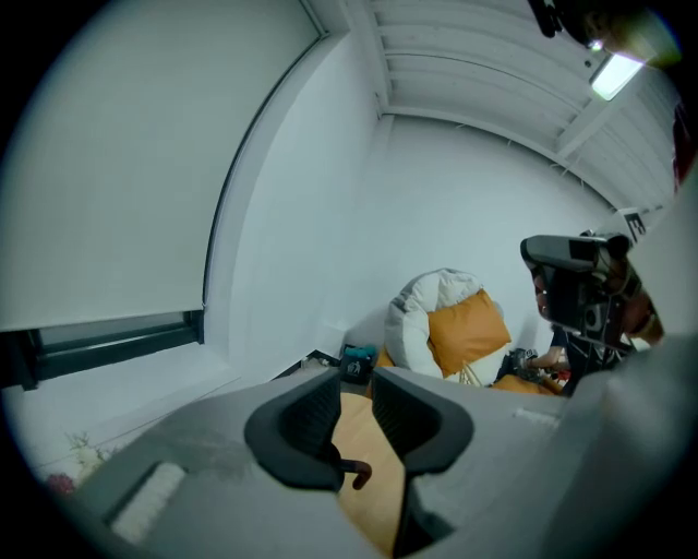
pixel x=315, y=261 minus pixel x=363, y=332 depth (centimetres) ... -38.6
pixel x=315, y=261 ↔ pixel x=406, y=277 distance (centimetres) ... 79.9
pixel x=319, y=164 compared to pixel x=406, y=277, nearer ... pixel x=319, y=164
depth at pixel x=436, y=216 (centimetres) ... 133.0
